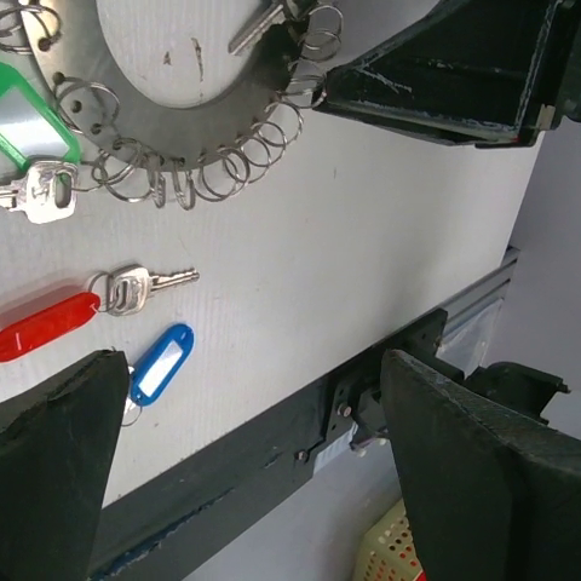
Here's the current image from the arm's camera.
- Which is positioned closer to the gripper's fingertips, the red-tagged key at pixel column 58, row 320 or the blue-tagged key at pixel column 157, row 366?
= red-tagged key
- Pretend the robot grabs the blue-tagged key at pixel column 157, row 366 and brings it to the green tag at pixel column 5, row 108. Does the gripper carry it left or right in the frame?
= left
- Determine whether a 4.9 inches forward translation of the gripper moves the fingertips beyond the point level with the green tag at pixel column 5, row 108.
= yes
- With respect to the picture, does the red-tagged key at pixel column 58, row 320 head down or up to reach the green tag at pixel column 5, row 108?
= up
